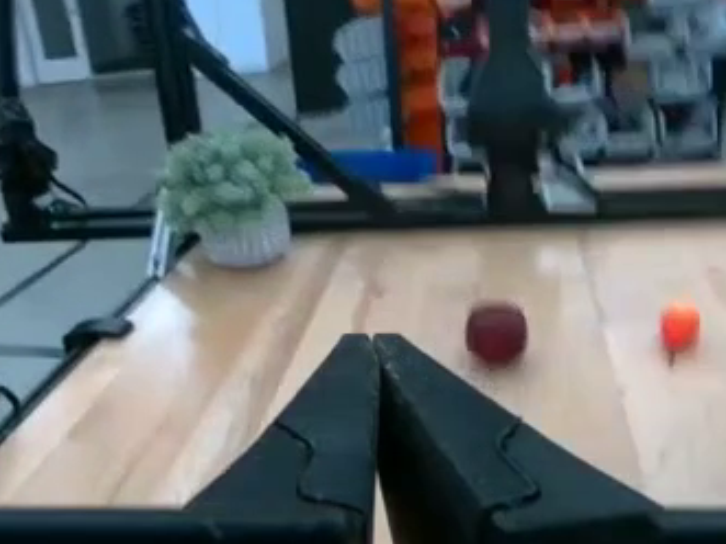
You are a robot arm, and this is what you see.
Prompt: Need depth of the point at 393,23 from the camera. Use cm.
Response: The camera is 275.2 cm from the point at 393,23.

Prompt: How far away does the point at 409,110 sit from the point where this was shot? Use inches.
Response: Depth: 115.0 in.

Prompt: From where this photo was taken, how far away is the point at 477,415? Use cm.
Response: About 7.7 cm from the camera.

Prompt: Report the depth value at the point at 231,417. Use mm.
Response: Looks like 500 mm.

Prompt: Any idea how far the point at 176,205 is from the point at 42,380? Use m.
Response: Around 0.214 m.

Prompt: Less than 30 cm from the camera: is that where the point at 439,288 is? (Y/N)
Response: N

